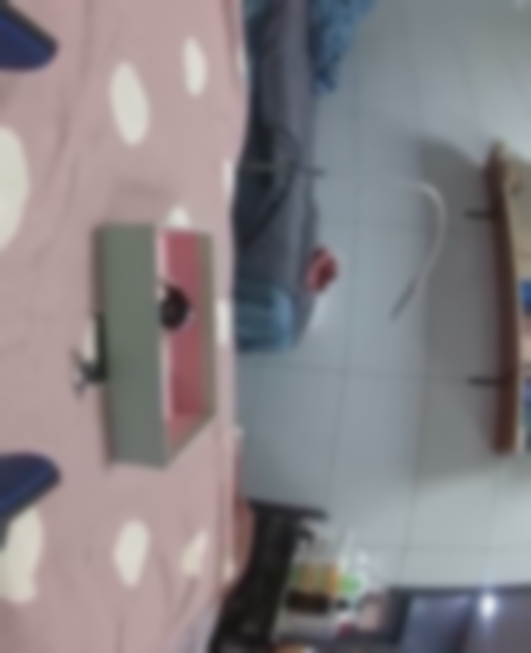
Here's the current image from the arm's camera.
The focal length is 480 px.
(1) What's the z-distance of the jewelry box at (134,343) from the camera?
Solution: 364 millimeters
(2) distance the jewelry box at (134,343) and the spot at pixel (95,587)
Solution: 210 millimeters
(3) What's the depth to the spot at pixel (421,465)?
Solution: 1559 millimeters
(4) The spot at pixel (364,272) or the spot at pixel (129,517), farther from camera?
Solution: The spot at pixel (364,272)
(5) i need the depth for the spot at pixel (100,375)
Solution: 366 millimeters
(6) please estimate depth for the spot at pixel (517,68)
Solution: 2083 millimeters
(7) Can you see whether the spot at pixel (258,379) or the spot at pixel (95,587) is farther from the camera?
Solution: The spot at pixel (258,379)
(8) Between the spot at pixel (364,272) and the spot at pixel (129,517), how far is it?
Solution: 1537 millimeters
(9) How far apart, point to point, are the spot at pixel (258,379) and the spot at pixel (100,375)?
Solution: 1372 millimeters
